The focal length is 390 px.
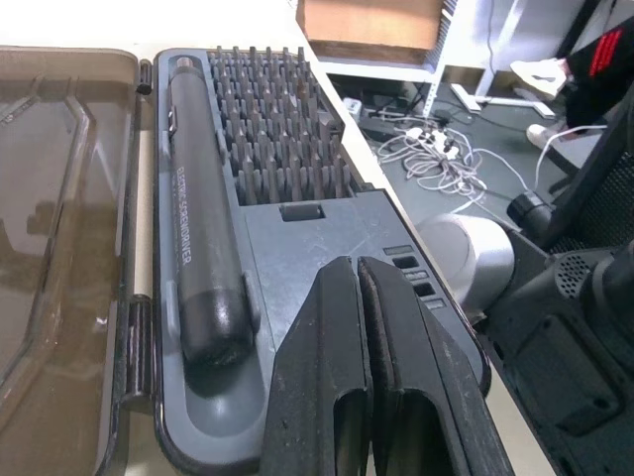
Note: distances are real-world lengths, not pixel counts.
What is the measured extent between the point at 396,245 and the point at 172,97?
13.3 centimetres

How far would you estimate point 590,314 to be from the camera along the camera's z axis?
227mm

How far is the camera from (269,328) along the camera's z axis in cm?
11.0

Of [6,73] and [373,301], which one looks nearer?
[373,301]

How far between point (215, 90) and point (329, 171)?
0.09m

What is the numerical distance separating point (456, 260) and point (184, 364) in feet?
0.94

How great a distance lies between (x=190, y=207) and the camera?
0.13 m

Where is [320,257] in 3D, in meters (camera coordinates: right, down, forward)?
(0.001, 0.006, 0.142)

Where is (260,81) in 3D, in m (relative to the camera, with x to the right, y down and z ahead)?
(-0.035, -0.095, 0.235)

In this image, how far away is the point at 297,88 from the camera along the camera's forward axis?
0.788 ft

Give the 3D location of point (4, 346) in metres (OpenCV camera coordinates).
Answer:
(-0.089, 0.030, 0.109)

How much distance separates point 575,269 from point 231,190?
0.754ft

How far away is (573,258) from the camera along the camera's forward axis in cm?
26.5

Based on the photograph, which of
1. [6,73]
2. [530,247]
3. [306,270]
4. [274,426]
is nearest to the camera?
[274,426]

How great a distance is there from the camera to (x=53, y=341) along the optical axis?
0.11 m

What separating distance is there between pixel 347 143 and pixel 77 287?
12.5 cm

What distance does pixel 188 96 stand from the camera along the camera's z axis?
0.20 metres

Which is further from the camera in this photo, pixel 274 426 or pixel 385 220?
pixel 385 220

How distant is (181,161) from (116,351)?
0.232 feet

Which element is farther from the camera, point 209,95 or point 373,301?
point 209,95

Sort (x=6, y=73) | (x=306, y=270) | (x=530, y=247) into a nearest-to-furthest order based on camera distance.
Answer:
(x=306, y=270), (x=6, y=73), (x=530, y=247)

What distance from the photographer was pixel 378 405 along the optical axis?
0.07 m

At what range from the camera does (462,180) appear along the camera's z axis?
4.552 ft
